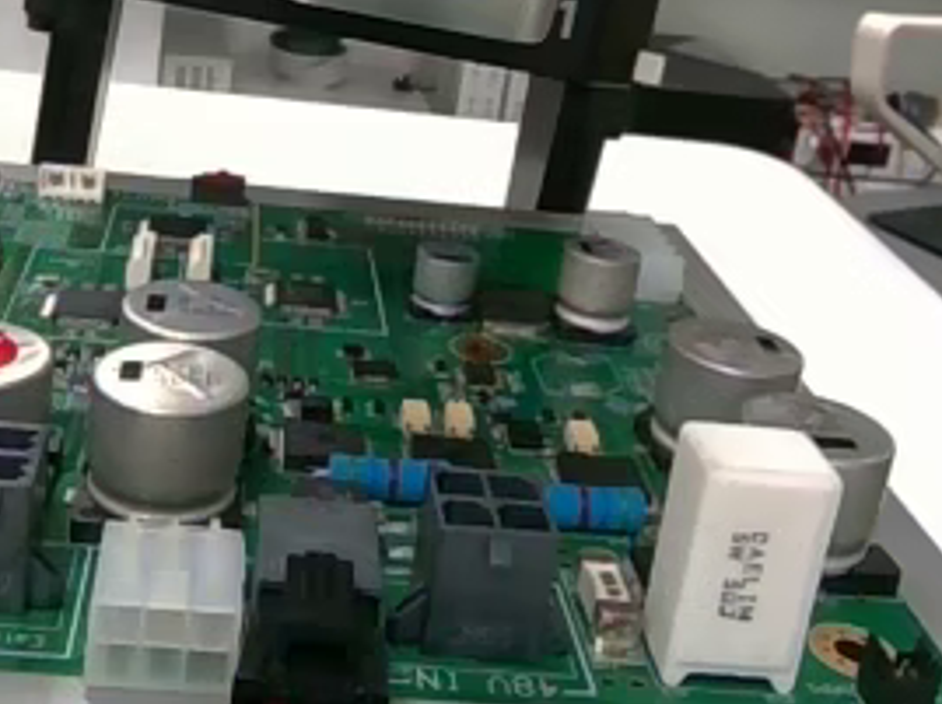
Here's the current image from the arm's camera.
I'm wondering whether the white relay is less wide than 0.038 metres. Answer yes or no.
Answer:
Yes
